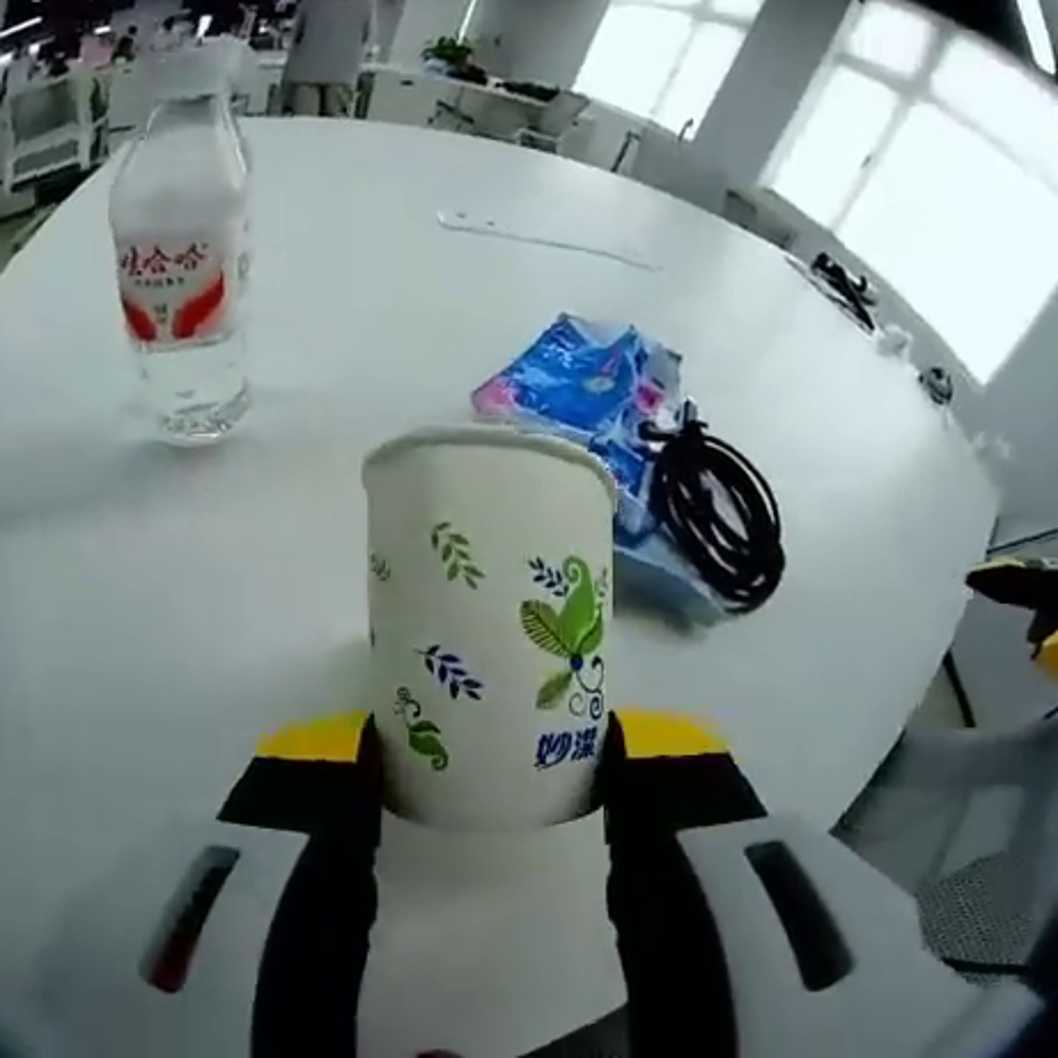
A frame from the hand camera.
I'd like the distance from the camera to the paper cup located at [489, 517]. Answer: 9.3 centimeters
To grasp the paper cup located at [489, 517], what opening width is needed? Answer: 5.1 centimeters
